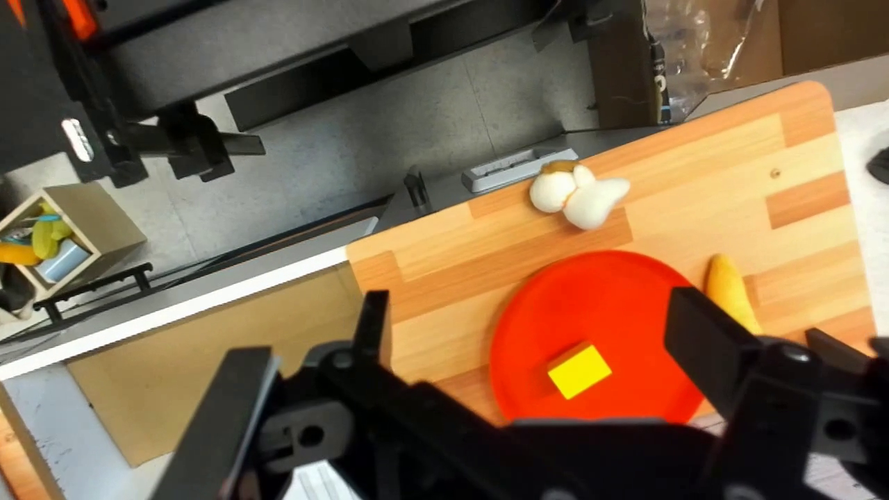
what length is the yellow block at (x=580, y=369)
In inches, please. 1.8 inches
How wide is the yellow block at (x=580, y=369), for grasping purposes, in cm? 3.0 centimeters
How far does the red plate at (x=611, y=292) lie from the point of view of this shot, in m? 0.432 meters
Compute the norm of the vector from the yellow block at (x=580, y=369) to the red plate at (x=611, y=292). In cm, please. 7.0 centimeters
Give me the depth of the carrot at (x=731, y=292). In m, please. 0.418 meters
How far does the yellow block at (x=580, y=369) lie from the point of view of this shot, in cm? 42.1 centimeters
